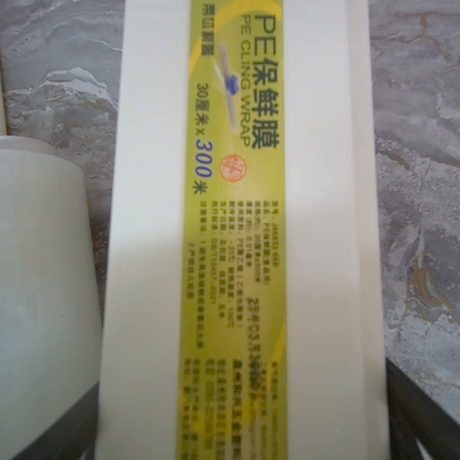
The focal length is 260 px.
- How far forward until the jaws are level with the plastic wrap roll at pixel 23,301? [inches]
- 1.7 inches.
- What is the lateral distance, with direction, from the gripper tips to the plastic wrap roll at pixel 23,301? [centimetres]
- 12.4 centimetres to the left.
